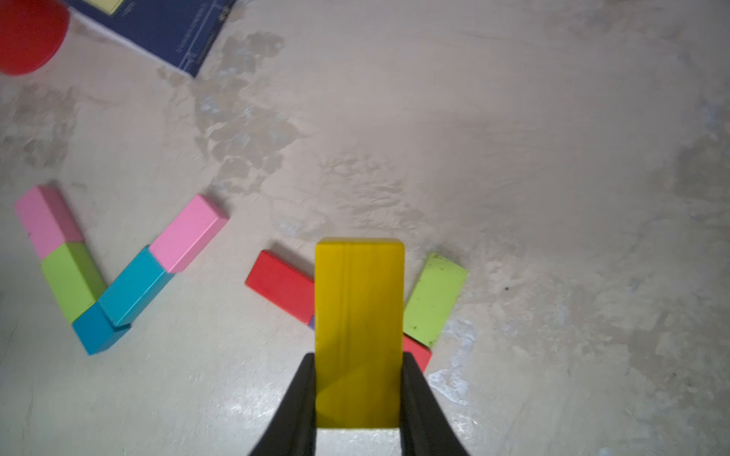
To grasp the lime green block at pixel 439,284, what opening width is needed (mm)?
About 32 millimeters.
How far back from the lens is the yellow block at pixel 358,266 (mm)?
About 88 millimeters.
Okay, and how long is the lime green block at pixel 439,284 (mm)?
About 63 millimeters.
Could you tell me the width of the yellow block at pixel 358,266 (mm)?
About 29 millimeters.
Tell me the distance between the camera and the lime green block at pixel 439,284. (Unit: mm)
About 200 millimeters.
